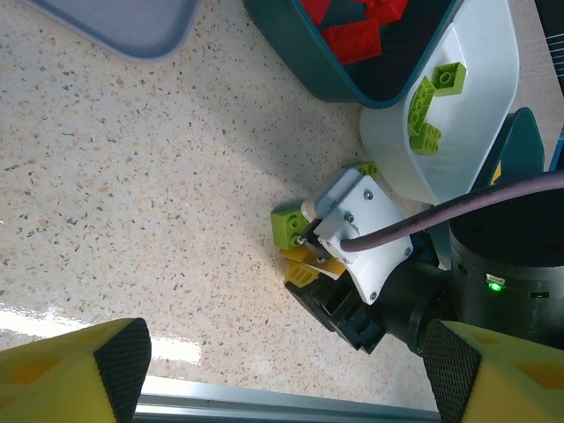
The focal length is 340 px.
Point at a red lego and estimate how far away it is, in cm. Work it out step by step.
Location: (353, 41)
Opposite edges: (348, 24), (355, 60)
Apparent size = √((355 - 348)² + (60 - 24)²) = 37 px
Physical size ≈ 3.0 cm
Distance = focal length × physical size / apparent size = 340 × 3.0 / 37 = 27.6 cm
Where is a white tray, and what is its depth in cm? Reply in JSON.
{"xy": [480, 40], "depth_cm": 42.7}
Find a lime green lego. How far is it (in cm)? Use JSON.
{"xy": [449, 77], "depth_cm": 40.9}
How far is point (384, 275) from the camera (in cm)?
22.9
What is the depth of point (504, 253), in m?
0.136
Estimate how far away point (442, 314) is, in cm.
20.4
